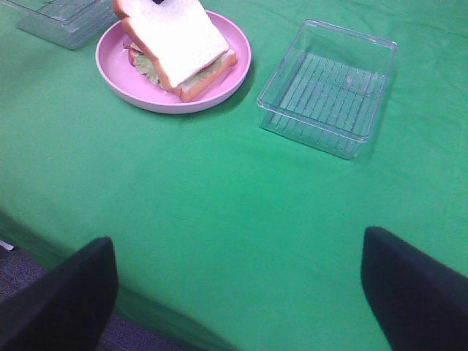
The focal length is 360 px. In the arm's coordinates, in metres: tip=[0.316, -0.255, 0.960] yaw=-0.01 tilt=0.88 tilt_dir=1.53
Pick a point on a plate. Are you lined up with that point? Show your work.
Plate: pixel (124, 80)
Where the gripper would land, going straight down: (219, 329)
Error right in the image ≈ -0.128 m
Error up in the image ≈ 0.305 m
Image right, in the arm's axes = (cos(yaw), sin(yaw)) = (cos(-0.01), sin(-0.01)) = (1.000, -0.010)
Image up, in the arm's axes = (-sin(yaw), cos(yaw)) = (0.010, 1.000)
Move = error right · image right + error up · image up = -0.128 · (1.000, -0.010) + 0.305 · (0.010, 1.000) = (-0.125, 0.306) m
Goal = tip + move = (0.316, -0.255) + (-0.125, 0.306) = (0.191, 0.051) m
Length of the move = √((-0.125)² + 0.306²) = 0.331 m
Lined up (within 0.02 m)? 0.331 ≥ 0.02, so no
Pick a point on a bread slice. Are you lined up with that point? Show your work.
Bread slice: pixel (174, 33)
Where the gripper would land, going straight down: (219, 329)
Error right in the image ≈ -0.061 m
Error up in the image ≈ 0.340 m
Image right, in the arm's axes = (cos(yaw), sin(yaw)) = (cos(-0.01), sin(-0.01)) = (1.000, -0.010)
Image up, in the arm's axes = (-sin(yaw), cos(yaw)) = (0.010, 1.000)
Move = error right · image right + error up · image up = -0.061 · (1.000, -0.010) + 0.340 · (0.010, 1.000) = (-0.058, 0.341) m
Goal = tip + move = (0.316, -0.255) + (-0.058, 0.341) = (0.258, 0.086) m
Length of the move = √((-0.058)² + 0.341²) = 0.346 m
Lined up (within 0.02 m)? 0.346 ≥ 0.02, so no
